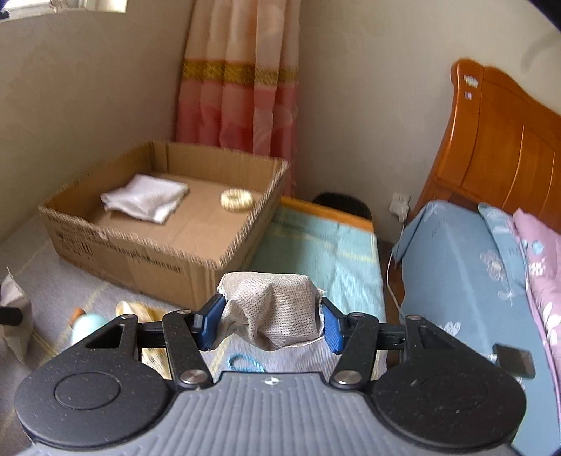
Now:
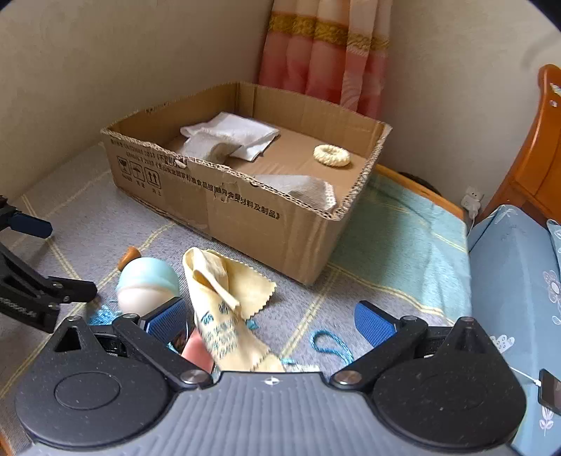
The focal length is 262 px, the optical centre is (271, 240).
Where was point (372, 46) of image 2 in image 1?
[280, 78]
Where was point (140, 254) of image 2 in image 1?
[85, 313]
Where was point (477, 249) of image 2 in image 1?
[411, 249]
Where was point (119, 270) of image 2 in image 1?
[71, 327]
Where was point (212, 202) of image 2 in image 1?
[132, 264]
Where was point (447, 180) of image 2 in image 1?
[372, 191]
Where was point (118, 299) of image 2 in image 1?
hidden
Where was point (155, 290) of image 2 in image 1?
hidden
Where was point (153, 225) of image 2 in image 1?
[92, 287]
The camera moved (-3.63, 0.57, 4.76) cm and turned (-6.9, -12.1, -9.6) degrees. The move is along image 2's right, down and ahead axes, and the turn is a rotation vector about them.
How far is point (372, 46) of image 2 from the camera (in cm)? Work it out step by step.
Same point in image 1: (280, 78)
Lens distortion: too large to triangulate
Depth by eye ~ 56.0 cm
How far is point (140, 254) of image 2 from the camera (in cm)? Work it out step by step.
Same point in image 1: (85, 313)
Lens distortion: too large to triangulate
Depth by eye ~ 20.7 cm
